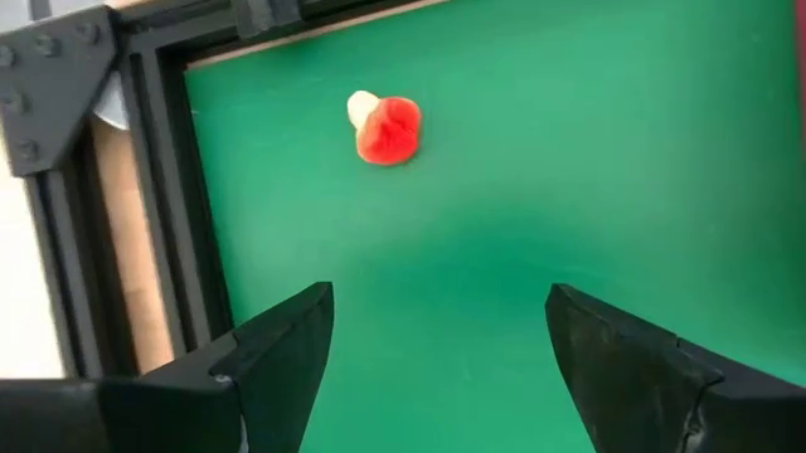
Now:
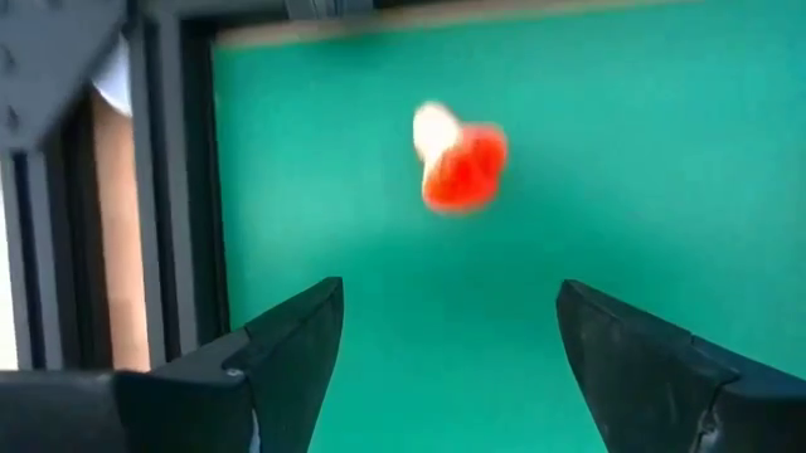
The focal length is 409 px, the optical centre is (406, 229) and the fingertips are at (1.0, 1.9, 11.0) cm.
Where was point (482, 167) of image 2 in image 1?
[401, 124]
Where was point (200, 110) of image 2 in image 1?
[182, 123]
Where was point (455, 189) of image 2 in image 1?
[382, 145]
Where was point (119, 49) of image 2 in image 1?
[112, 83]
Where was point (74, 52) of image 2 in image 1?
[78, 89]
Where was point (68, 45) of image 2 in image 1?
[73, 85]
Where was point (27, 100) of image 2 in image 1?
[44, 133]
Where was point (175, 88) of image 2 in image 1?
[160, 105]
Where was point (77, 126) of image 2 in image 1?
[83, 148]
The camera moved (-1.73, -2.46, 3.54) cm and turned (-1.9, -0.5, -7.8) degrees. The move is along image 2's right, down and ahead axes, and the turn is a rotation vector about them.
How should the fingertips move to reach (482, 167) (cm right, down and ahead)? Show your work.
Match in image 1: (401, 124)
Lens distortion: small
Corrected for the turn = (401, 124) rotated by (1.9, 0.5, 7.8) degrees = (420, 110)
Shift in x = 420 − 482 = -62 px
Pixels from centre = 420 − 406 = 14 px
Depth = (focal length × move right − pixels from centre × move ahead) / shift = (409 × (-1.73) − 14 × 3.54) / (-62) = (-707.57 − 49.56) / (-62) = -757.13 / (-62) = 12.2 cm
Right of the camera = (x − centre x) × depth / focal length = (482 − 406) × 12.2 / 409 = 2.3 cm
Down from the camera = (y − centre y) × depth / focal length = (167 − 229) × 12.2 / 409 = -1.8 cm
From the fingertips = (right, down, depth) − fingertips = (2.3, -1.8, 12.2) − (1.0, 1.9, 11.0) = (1.3, -3.7, 1.2) cm
Between the fingers? no
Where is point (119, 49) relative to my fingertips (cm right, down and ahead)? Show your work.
Match in image 1: (112, 83)
Lens distortion: small, but the point shifts too little to triangulate reliably
Depth ≈ 13.8 cm
Right of the camera ≈ -9.8 cm
Down from the camera ≈ -6.2 cm
From the fingertips = (right, down, depth) − fingertips = (-9.8, -6.2, 13.8) − (1.0, 1.9, 11.0) = (-10.8, -8.1, 2.8) cm
Between the fingers? no
